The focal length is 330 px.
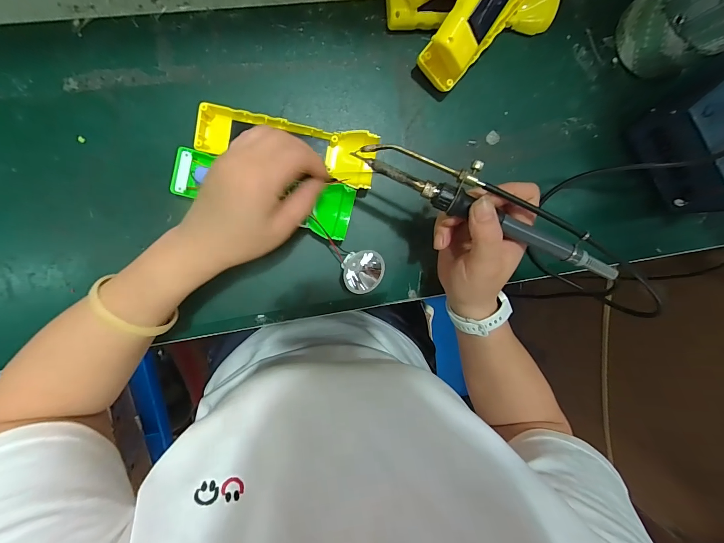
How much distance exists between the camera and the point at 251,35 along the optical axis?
0.307 m

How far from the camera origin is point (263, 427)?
220 mm

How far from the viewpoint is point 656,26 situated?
1.037 feet

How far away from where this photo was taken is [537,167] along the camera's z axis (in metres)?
0.363

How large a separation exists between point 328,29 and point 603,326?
677 mm

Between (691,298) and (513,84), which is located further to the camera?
(691,298)

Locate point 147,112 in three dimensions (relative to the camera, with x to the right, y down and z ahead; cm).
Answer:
(-19.8, -14.6, 30.3)

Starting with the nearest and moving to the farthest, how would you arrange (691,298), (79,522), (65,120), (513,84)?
(79,522), (65,120), (513,84), (691,298)

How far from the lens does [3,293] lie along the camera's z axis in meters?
0.303

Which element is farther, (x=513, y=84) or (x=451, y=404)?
(x=513, y=84)

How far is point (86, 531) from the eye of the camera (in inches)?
6.91

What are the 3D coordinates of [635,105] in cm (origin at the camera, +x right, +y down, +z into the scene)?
(29.6, -18.0, 35.6)

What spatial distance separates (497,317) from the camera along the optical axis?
29.9 centimetres

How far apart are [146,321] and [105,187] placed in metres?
0.152

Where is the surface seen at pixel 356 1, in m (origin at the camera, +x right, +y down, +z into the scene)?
(-0.005, -0.259, 0.314)

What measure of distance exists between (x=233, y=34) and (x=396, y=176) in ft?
0.708

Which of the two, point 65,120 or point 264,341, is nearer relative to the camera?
point 65,120

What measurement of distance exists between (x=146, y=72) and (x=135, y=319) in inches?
8.93

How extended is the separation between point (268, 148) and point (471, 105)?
0.743ft

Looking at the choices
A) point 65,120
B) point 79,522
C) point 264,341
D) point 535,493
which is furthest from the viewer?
point 264,341

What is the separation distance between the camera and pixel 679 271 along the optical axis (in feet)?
1.632

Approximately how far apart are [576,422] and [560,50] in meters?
0.748

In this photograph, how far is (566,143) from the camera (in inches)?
14.19
